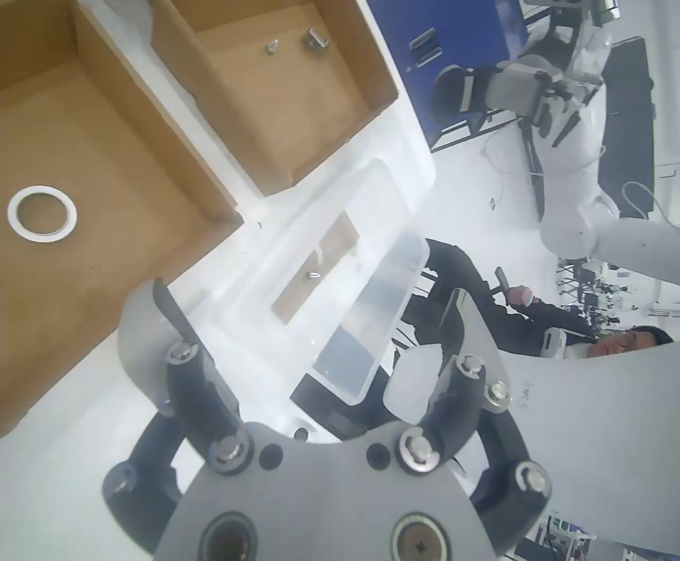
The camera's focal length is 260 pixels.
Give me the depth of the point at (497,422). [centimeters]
7.7 cm
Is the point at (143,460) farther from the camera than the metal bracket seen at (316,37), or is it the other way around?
the metal bracket seen at (316,37)
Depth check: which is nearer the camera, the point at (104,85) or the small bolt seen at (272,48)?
the point at (104,85)
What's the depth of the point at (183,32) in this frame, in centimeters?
22.4 cm
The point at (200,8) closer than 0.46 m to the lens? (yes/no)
yes
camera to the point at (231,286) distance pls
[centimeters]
32.5 cm
